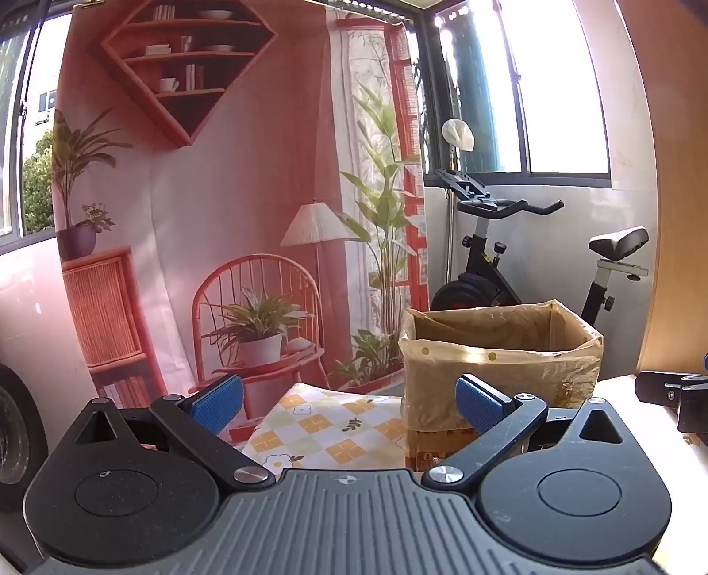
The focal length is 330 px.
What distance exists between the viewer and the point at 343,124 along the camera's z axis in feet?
3.167

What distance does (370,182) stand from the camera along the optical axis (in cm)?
106.6

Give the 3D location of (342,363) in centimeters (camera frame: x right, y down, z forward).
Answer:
(-1.9, 22.5, 114.6)

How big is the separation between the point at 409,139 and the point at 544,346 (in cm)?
90.3

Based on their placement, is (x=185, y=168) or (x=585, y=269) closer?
(x=185, y=168)

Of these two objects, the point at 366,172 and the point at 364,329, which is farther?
the point at 364,329

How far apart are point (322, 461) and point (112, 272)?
26.25 inches

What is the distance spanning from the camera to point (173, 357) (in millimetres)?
815

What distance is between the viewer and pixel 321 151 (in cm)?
94.2

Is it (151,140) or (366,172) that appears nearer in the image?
(151,140)

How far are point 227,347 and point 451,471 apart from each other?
0.926m

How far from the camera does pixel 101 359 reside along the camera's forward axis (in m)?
0.689

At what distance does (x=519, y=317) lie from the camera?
55.1cm

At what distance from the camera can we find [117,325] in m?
0.704

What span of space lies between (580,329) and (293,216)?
788mm

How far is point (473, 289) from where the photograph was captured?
4.567 feet

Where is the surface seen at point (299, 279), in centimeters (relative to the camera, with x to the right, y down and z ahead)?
(-14.6, -5.9, 99.1)

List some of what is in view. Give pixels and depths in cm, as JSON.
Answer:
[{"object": "checked tablecloth", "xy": [327, 424], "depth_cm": 63.4}]
